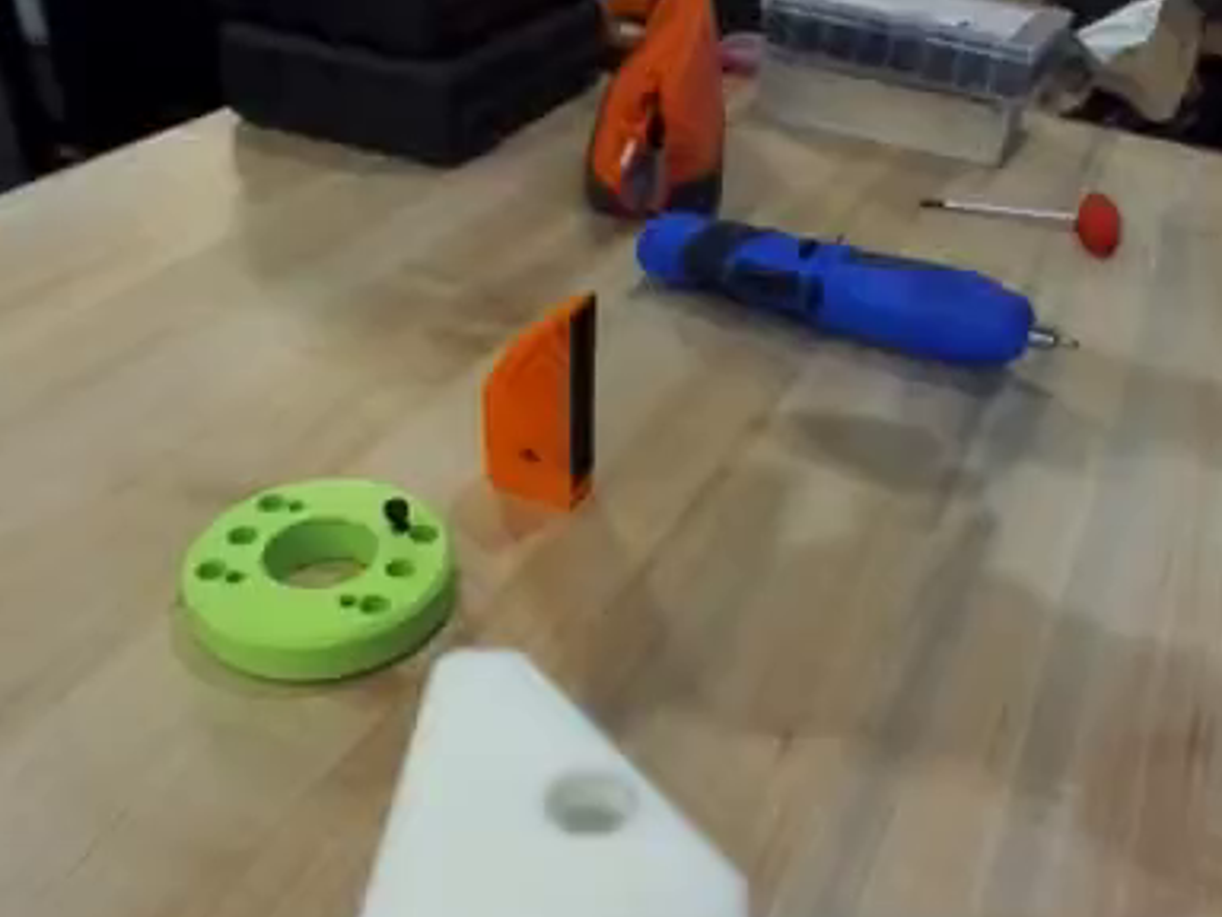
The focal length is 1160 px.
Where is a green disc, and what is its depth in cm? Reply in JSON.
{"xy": [319, 574], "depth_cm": 41.5}
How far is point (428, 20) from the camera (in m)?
0.68
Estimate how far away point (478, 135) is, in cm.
73.9
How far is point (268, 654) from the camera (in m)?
0.37
